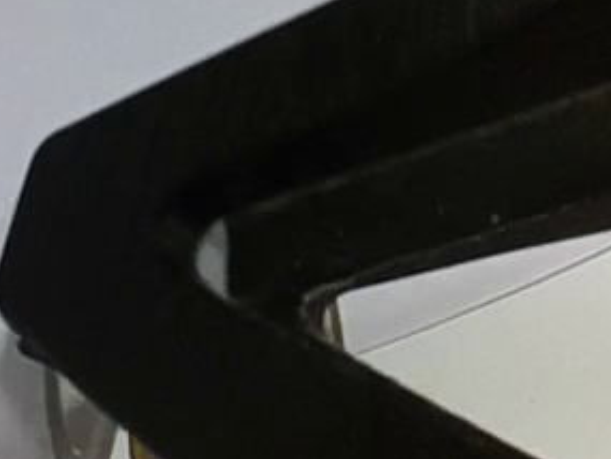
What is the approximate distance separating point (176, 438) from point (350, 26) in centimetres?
2.5

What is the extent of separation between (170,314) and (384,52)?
0.019m

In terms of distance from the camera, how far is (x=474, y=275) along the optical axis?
0.744m

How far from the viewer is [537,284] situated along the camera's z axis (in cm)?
75.6

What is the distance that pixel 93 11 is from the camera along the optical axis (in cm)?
51.7

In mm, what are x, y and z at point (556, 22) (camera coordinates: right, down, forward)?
(13, -10, 35)

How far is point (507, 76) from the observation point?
0.037 meters

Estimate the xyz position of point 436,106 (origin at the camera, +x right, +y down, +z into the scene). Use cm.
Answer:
(0.7, -0.7, 3.9)

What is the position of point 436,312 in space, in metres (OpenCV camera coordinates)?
(0.132, 0.085, 0.733)

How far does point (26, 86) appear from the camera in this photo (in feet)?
1.681

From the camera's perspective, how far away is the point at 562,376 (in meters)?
0.590

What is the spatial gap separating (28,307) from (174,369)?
0.53 inches

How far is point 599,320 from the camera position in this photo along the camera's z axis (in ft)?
2.172

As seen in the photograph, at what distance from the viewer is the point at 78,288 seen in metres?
0.045

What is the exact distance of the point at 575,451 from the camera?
499 millimetres

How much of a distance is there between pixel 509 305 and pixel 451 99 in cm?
71.8
